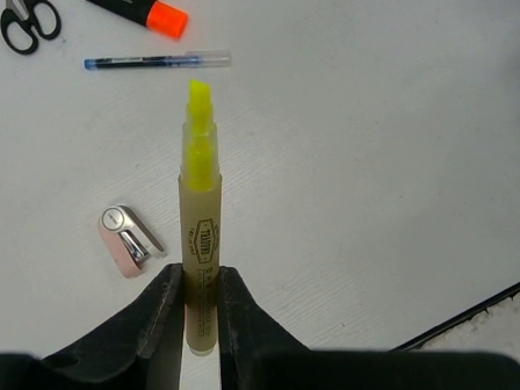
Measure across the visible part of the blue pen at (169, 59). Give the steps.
Actual size ≈ 14.2 cm
Endpoints: (84, 62), (230, 58)
Size in pixels = √((230 - 84)² + (62 - 58)²) = 146 px
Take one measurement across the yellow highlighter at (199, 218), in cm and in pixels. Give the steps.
Actual size ≈ 1.0 cm
Endpoints: (180, 218), (219, 218)
Size in pixels = 219 - 180 = 39 px
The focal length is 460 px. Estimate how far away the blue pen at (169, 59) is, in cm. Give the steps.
Distance from the camera = focal length × actual size / size in pixels = 460 × 14.2 / 146 = 44.7 cm
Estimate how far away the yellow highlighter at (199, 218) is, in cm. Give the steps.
Distance from the camera = focal length × actual size / size in pixels = 460 × 1.0 / 39 = 11.8 cm
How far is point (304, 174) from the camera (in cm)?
42.9
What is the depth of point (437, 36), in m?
0.424
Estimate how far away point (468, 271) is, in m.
0.418
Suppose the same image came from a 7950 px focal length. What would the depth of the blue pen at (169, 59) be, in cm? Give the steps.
Distance from the camera = focal length × actual size / size in pixels = 7950 × 14.2 / 146 = 773.2 cm
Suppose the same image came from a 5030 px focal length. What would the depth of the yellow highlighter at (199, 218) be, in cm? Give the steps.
Distance from the camera = focal length × actual size / size in pixels = 5030 × 1.0 / 39 = 129.0 cm
